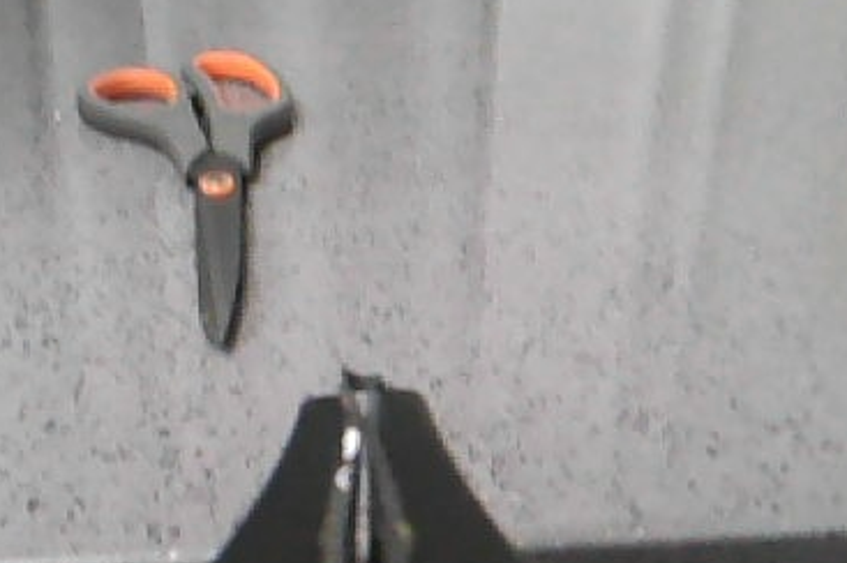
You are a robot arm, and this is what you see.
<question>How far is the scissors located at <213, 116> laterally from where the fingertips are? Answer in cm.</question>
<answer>5.1 to the left</answer>
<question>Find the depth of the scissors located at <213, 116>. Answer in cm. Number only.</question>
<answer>41.2</answer>
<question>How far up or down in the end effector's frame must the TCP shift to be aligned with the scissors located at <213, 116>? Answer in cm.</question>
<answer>5.6 down</answer>
